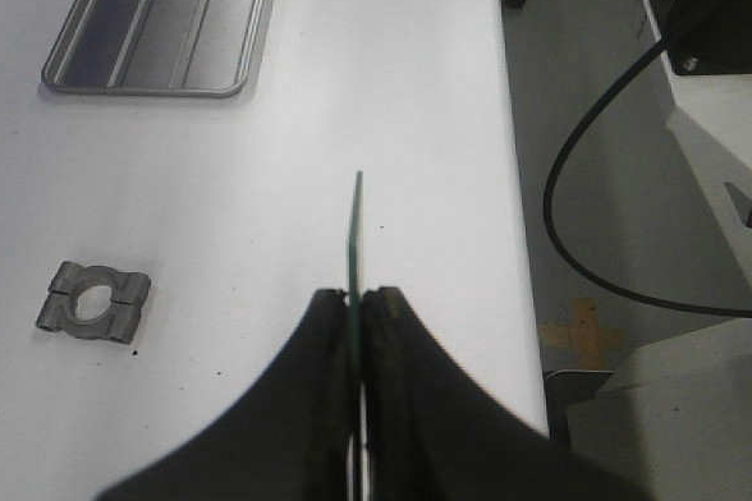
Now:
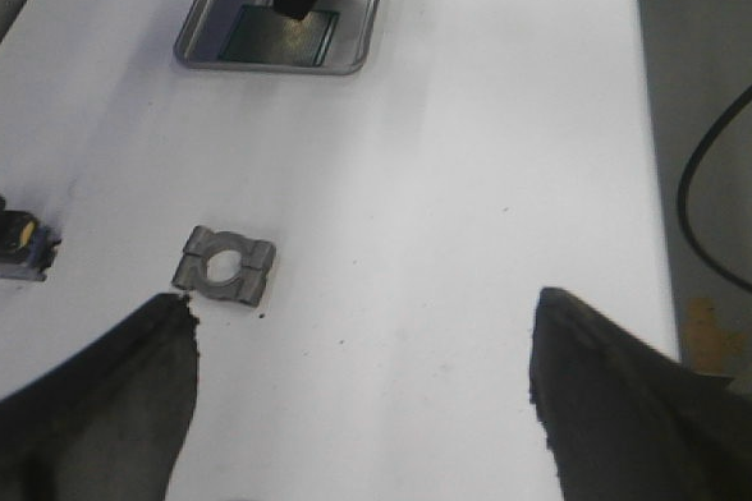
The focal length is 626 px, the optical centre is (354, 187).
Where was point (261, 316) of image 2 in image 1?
[134, 353]
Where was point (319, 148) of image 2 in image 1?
[197, 174]
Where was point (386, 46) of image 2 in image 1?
[266, 70]
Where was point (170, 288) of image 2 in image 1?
[35, 329]
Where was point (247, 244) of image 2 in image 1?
[119, 278]
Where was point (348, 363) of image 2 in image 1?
[226, 395]
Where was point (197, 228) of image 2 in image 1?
[65, 263]
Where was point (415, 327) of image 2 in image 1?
hidden
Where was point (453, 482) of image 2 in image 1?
out of view
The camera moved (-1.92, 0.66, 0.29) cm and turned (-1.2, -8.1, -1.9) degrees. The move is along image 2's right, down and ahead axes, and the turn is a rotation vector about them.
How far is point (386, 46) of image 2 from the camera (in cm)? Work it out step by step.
Match in image 1: (266, 70)
Lens distortion: small
Without the rotation = (266, 70) rotated by (1.2, 8.1, 1.9) degrees = (359, 56)
Shift in x = 359 − 386 = -27 px
Pixels from centre = 359 − 354 = 5 px
Depth = (focal length × move right − pixels from centre × move ahead) / shift = (626 × (-1.92) − 5 × 0.29) / (-27) = (-1201.92 − 1.45) / (-27) = -1203.37 / (-27) = 44.6 cm
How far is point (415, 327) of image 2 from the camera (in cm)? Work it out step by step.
Match in image 1: hidden, so can't triangulate
Depth ≈ 33.5 cm
